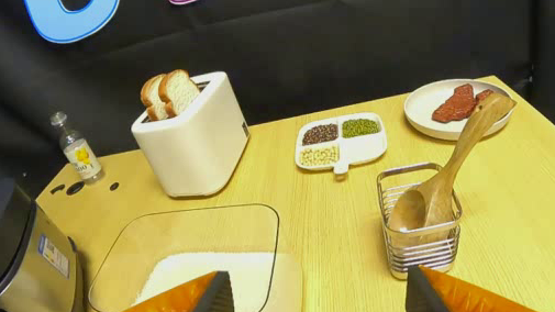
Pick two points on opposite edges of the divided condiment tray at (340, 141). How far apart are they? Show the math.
Physical size ≈ 16.6 cm
Edges: (294, 153), (386, 136)
Size in the image = √((386 − 294)² + (153 − 136)²) = 94 px
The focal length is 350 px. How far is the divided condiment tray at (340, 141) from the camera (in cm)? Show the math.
Depth = focal length × physical size ÷ size in the image = 350 × 16.6 ÷ 94 = 61.8 cm
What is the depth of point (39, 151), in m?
0.806
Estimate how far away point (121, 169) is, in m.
0.747
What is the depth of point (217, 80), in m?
0.644
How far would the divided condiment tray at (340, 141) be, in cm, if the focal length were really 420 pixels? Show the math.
Depth = focal length × physical size ÷ size in the image = 420 × 16.6 ÷ 94 = 74.2 cm
